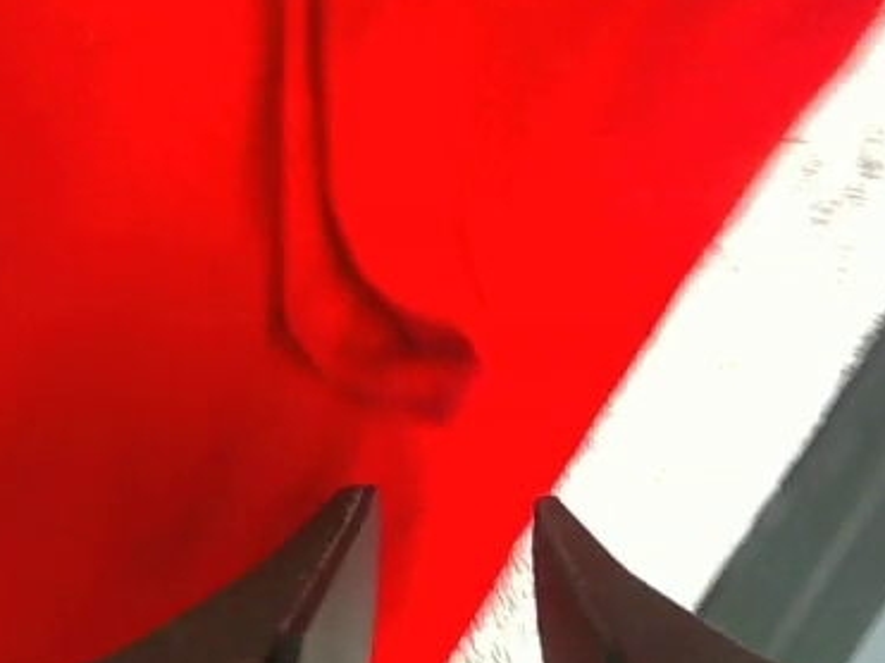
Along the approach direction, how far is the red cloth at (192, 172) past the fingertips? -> 3.2 centimeters
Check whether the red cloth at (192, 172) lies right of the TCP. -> no
